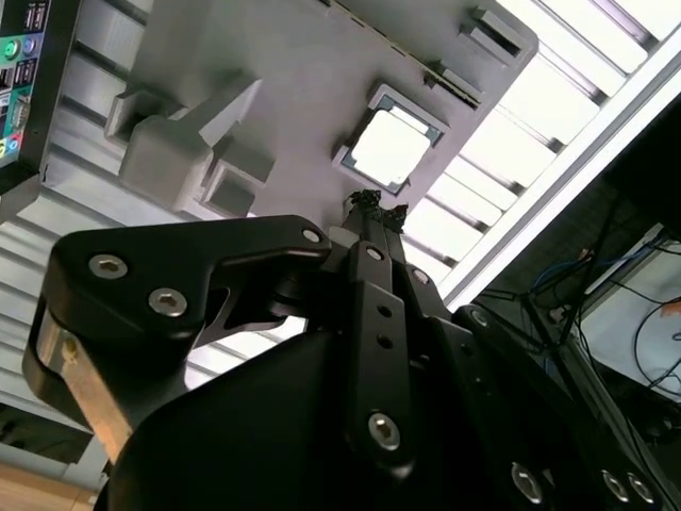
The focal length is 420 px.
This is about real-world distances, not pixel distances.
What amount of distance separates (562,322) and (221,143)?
140.6cm

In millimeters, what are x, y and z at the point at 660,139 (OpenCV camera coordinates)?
(841, -297, 1092)

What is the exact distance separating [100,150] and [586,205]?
1301 millimetres

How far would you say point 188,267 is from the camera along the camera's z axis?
8.4 centimetres

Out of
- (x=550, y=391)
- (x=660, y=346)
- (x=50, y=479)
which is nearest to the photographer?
(x=550, y=391)

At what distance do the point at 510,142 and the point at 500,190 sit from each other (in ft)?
0.12

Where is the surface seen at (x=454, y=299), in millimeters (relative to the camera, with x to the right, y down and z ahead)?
(104, 41, 379)

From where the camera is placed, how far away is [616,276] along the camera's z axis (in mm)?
1208

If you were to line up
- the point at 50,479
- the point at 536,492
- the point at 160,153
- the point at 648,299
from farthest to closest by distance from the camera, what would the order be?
the point at 648,299 → the point at 50,479 → the point at 160,153 → the point at 536,492

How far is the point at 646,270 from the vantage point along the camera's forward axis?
3.901ft

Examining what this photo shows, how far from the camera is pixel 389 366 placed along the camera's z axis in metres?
0.08

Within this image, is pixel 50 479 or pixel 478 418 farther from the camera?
pixel 50 479

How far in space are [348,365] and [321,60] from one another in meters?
0.24

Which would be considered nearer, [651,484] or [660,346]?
[651,484]

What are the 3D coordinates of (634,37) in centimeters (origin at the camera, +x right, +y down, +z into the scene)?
(18.9, -13.8, 26.6)

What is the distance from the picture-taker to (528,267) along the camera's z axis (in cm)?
135.3

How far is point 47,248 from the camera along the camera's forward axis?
14.21 inches

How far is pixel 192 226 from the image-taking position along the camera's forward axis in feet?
0.31

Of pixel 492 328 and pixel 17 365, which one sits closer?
pixel 492 328

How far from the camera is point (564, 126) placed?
0.971ft

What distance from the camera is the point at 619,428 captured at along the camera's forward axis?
1.06m

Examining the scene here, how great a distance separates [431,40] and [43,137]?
0.27m

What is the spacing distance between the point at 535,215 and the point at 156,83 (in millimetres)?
295
